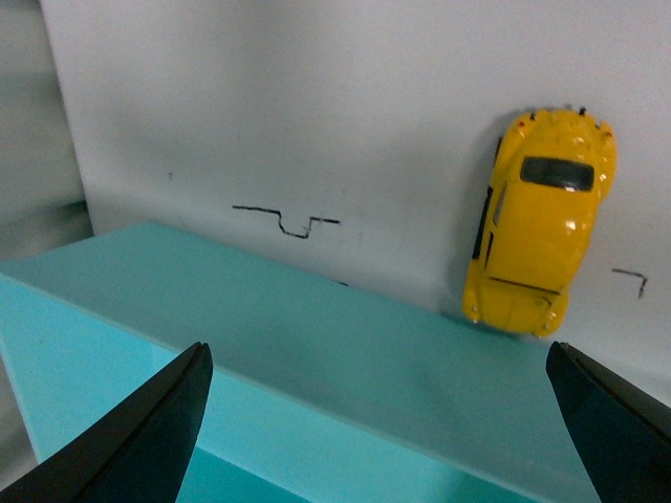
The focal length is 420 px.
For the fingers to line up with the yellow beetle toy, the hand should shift 7.4 centimetres to the right.
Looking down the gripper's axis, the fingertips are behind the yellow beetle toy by 7.6 centimetres.
